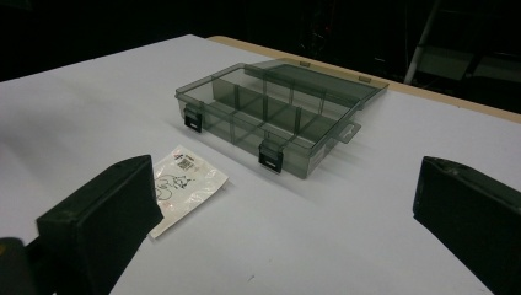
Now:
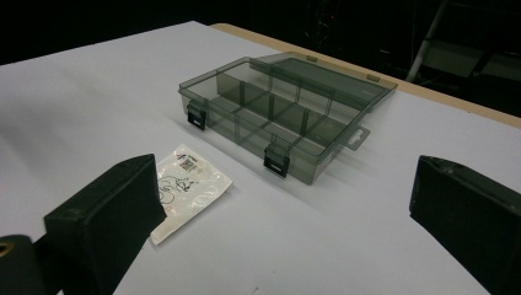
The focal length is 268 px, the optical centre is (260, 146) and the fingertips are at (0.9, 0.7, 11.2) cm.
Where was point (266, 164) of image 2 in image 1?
[260, 160]
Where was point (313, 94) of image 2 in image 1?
[306, 95]
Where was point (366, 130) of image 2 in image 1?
[358, 125]
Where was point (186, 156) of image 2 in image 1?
[183, 156]
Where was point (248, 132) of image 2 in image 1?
[244, 131]
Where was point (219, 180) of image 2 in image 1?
[215, 177]
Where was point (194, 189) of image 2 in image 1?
[191, 186]
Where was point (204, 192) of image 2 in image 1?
[201, 188]
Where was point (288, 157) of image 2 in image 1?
[281, 152]
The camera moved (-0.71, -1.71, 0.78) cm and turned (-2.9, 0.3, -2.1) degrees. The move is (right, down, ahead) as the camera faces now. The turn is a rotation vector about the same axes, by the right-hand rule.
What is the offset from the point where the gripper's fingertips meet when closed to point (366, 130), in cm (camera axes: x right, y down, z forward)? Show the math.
In image 1: (358, 125)
Lens distortion: small
With the camera's turn undone = (358, 125) rotated by (2.9, -0.3, 2.1) degrees = (358, 115)
Disparity in y = 115 − 130 = -15 px
Pixels from centre = 115 − 146 = -31 px
Depth = (focal length × move down − pixels from centre × move ahead) / disparity = (268 × (-1.71) − (-31) × 0.78) / (-15) = (-458.28 − (-24.18)) / (-15) = -434.1 / (-15) = 28.9 cm
Right of the camera ≈ 11.6 cm
Down from the camera ≈ -1.7 cm
From the fingertips = (right, down, depth) − fingertips = (11.6, -1.7, 28.9) − (0.9, 0.7, 11.2) = (10.7, -2.4, 17.7) cm
Between the fingers? no
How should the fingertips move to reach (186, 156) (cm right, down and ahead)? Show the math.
In image 1: (183, 156)
Lens distortion: small
With the camera's turn undone = (183, 156) rotated by (2.9, -0.3, 2.1) degrees = (181, 140)
Disparity in y = 140 − 156 = -16 px
Pixels from centre = 140 − 146 = -6 px
Depth = (focal length × move down − pixels from centre × move ahead) / disparity = (268 × (-1.71) − (-6) × 0.78) / (-16) = (-458.28 − (-4.68)) / (-16) = -453.6 / (-16) = 28.4 cm
Right of the camera = (x − centre x) × depth / focal length = (186 − 260) × 28.4 / 268 = -7.8 cm
Down from the camera = (y − centre y) × depth / focal length = (156 − 146) × 28.4 / 268 = 1.1 cm
From the fingertips = (right, down, depth) − fingertips = (-7.8, 1.1, 28.4) − (0.9, 0.7, 11.2) = (-8.7, 0.4, 17.2) cm
Between the fingers? no
